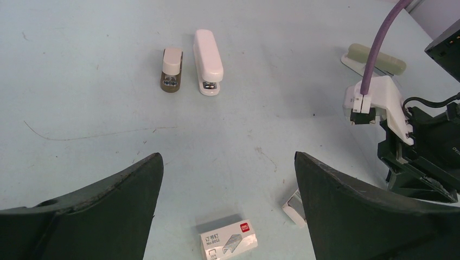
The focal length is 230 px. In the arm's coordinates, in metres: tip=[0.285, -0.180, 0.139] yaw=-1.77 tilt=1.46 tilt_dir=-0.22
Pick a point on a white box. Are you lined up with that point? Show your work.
White box: at (232, 239)
Spot straight below the gripper: (200, 210)
Gap right in the image ~ 0.032 m
Gap up in the image ~ -0.032 m
Image right, in the arm's axes = (cos(yaw), sin(yaw)) = (cos(-1.77), sin(-1.77)) = (-0.198, -0.980)
Image up, in the arm's axes = (-sin(yaw), cos(yaw)) = (0.980, -0.198)
Move = gap right * image right + gap up * image up = 0.032 * (-0.198, -0.980) + (-0.032) * (0.980, -0.198) = (-0.038, -0.025) m
Target = tip + move = (0.285, -0.180) + (-0.038, -0.025) = (0.247, -0.205) m
Distance to move = sqrt((-0.038)**2 + (-0.025)**2) = 0.045 m
Lined up (within 0.02 m)? 0.045 >= 0.02, so no
